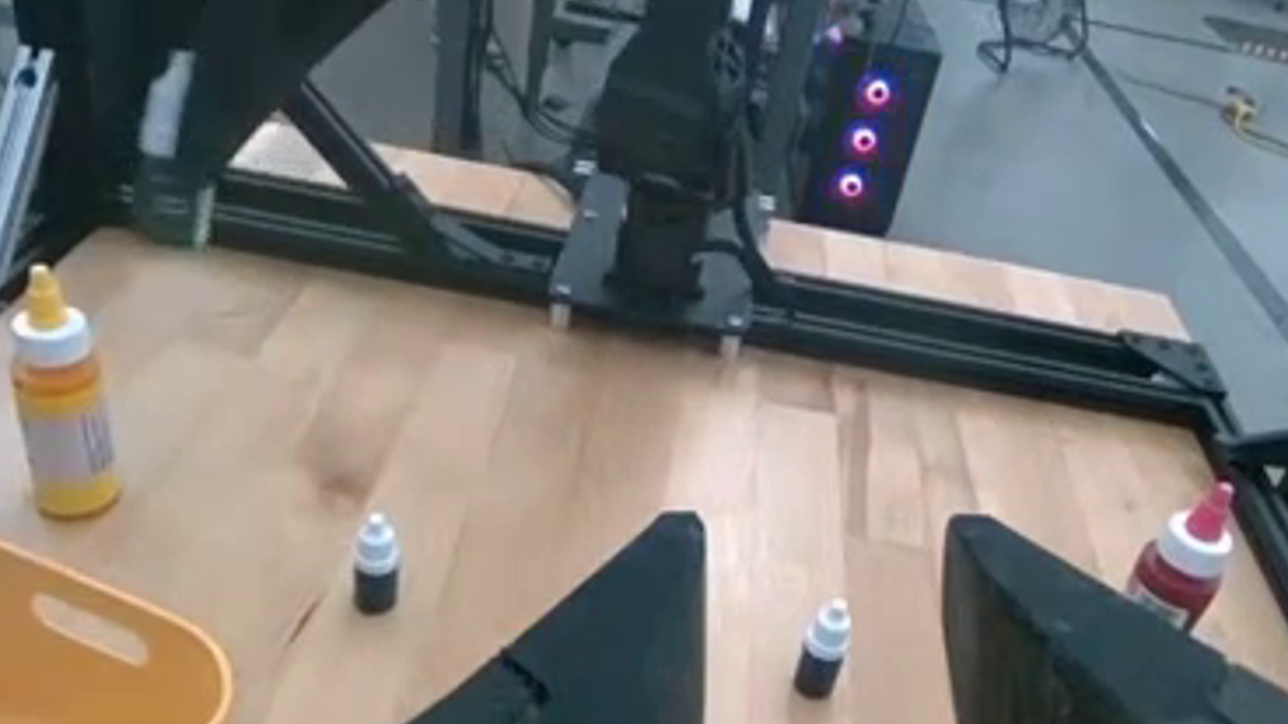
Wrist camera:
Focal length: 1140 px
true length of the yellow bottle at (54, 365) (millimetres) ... 112
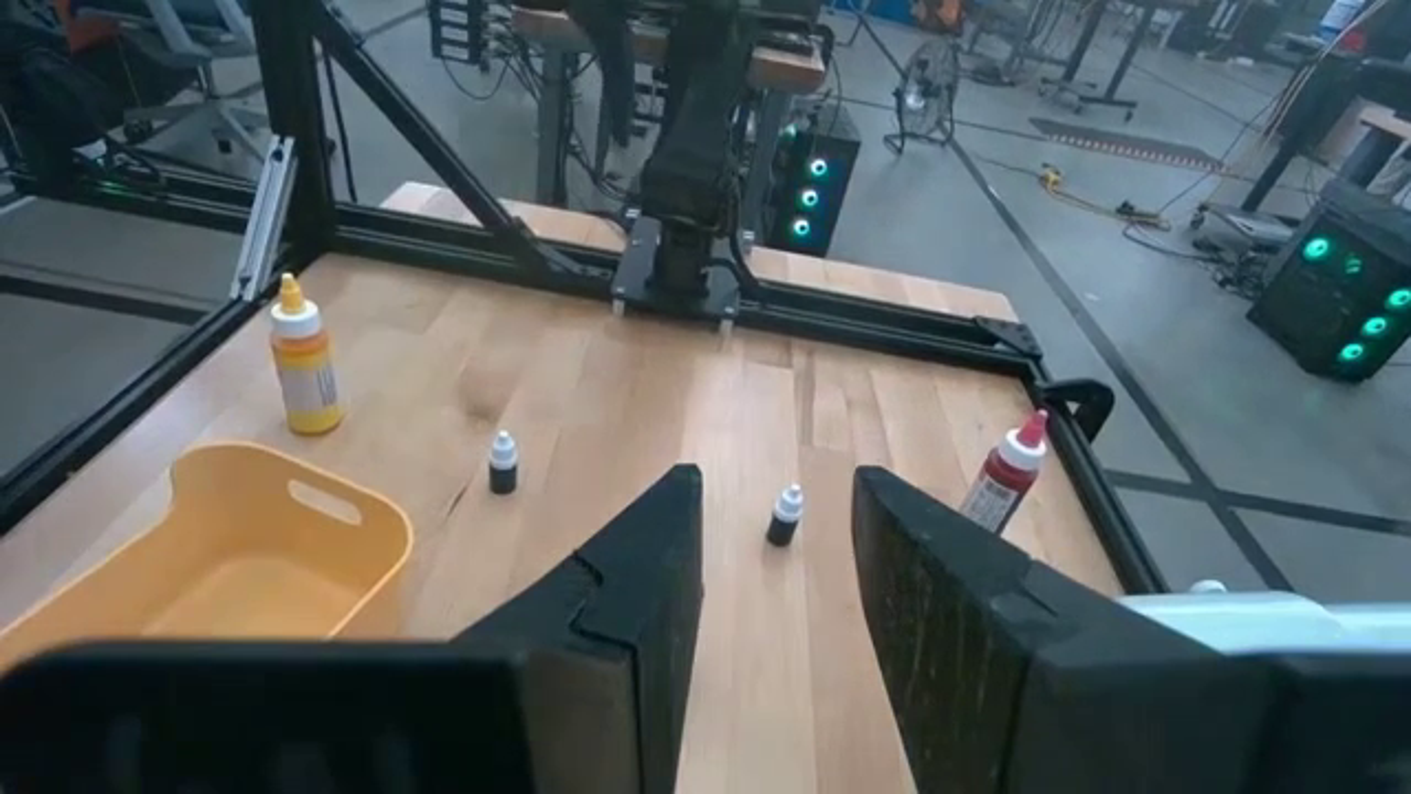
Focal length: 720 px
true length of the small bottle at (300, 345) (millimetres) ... 113
